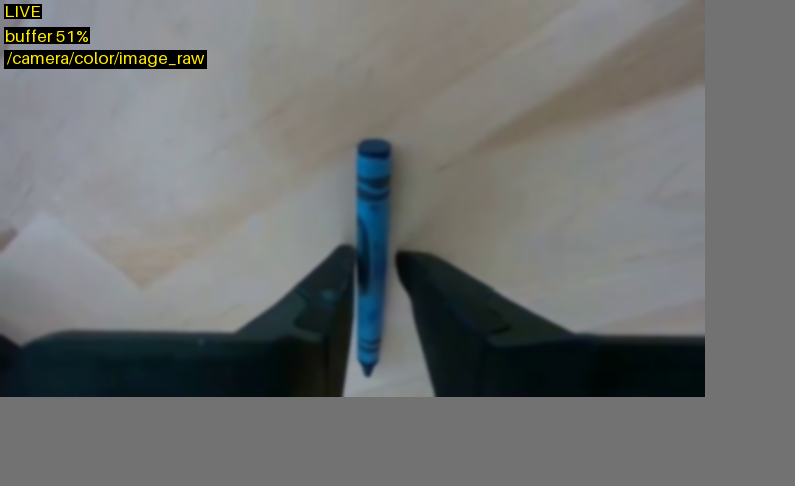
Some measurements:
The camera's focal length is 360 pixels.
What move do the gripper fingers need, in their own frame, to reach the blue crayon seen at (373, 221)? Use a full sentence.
In gripper coordinates, the offset from the fingertips to the blue crayon seen at (373, 221) is 0.2 in to the left, 0.8 in up and 0.5 in back.
